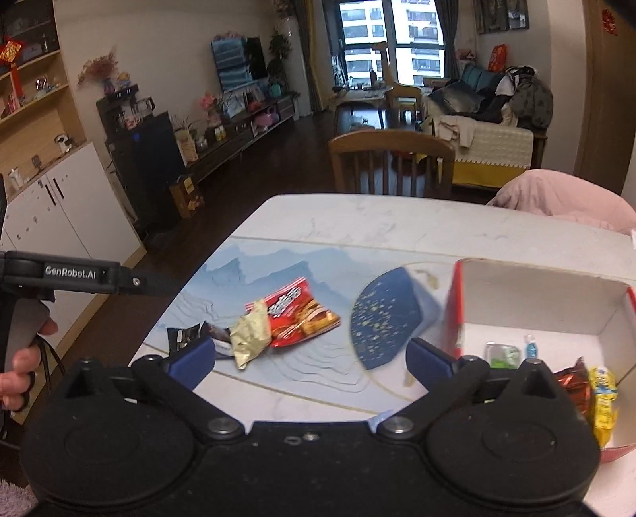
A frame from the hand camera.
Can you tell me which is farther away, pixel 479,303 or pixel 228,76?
Pixel 228,76
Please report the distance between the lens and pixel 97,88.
1.49 meters
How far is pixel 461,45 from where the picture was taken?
2.96 meters
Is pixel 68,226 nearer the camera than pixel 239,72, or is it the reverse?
Pixel 68,226
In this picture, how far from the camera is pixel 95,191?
1.50 meters
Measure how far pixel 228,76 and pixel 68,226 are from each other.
2.69 meters
